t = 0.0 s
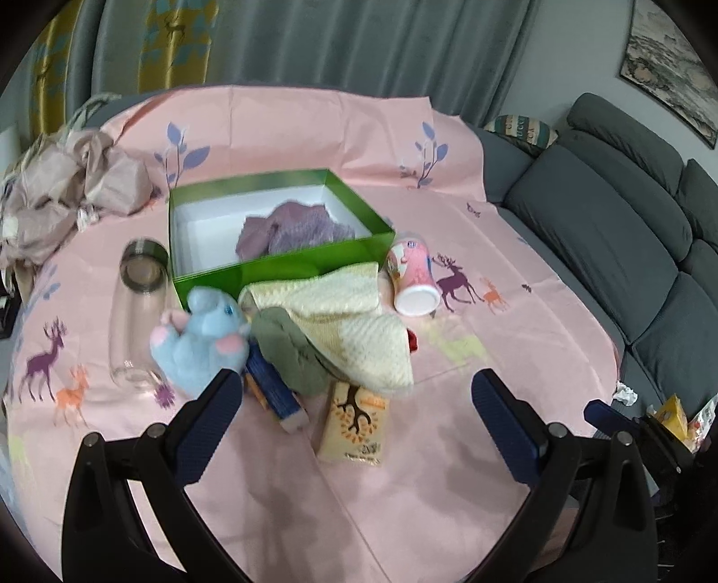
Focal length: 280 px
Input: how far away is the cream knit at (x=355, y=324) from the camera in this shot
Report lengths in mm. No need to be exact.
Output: 257 mm
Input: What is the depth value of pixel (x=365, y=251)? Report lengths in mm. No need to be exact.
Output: 341 mm
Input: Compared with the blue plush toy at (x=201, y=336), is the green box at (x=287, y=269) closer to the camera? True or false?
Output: false
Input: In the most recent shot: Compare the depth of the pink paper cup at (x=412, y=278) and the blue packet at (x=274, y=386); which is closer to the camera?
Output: the blue packet
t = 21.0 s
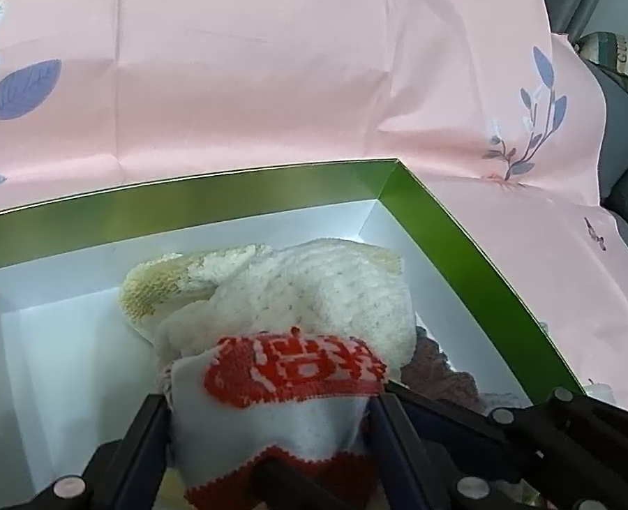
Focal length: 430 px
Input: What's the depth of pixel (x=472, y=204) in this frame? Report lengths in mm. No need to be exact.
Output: 417 mm
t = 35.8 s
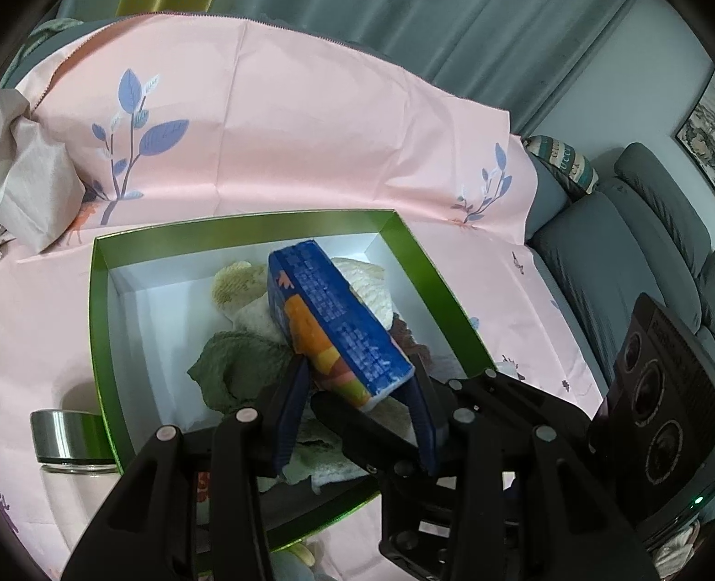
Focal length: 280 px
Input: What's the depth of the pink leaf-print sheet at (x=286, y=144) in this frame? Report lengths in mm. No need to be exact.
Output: 295 mm
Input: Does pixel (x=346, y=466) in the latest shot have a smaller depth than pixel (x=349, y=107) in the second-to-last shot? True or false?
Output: true
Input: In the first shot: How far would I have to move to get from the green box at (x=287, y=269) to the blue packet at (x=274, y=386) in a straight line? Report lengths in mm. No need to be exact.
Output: 135 mm
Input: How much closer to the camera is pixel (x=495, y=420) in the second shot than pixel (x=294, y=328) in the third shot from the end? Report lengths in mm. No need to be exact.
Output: 115 mm
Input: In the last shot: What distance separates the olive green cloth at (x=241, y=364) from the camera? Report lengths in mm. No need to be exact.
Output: 119 mm
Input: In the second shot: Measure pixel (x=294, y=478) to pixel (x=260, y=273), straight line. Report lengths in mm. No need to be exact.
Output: 76 mm
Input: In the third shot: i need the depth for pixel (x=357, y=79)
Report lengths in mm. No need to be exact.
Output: 288 mm
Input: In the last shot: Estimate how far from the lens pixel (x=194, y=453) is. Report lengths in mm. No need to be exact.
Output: 63 mm
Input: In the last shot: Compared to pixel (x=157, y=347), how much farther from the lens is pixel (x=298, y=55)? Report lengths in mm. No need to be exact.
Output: 70 mm
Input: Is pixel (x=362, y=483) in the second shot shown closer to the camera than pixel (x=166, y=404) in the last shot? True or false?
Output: true
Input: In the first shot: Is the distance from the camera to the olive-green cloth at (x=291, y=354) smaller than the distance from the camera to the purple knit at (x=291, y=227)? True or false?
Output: true
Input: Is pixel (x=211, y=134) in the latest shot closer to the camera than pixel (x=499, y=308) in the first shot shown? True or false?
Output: true
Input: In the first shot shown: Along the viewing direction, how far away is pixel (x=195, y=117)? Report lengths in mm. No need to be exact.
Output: 380 mm
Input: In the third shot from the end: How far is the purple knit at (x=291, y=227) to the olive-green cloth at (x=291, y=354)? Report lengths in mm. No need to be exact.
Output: 136 mm
